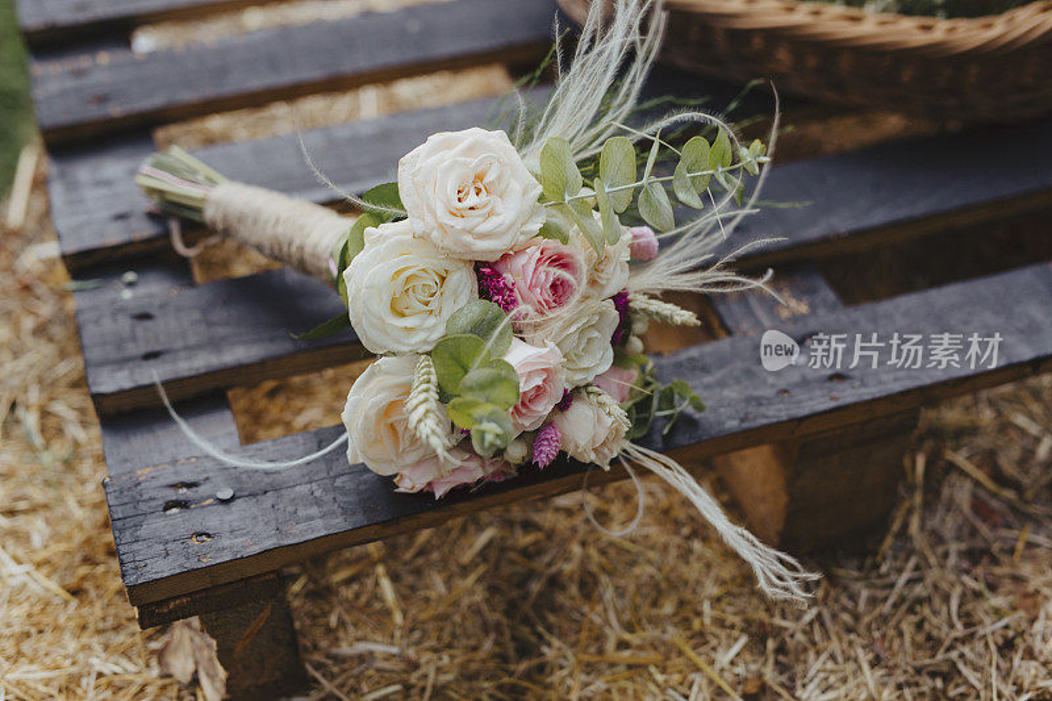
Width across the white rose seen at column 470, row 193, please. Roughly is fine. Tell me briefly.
Approximately 0.08 meters.
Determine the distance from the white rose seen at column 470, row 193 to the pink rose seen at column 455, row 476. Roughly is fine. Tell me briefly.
Best guess: 0.16 meters.
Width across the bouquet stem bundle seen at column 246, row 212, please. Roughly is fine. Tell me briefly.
Approximately 0.04 meters.
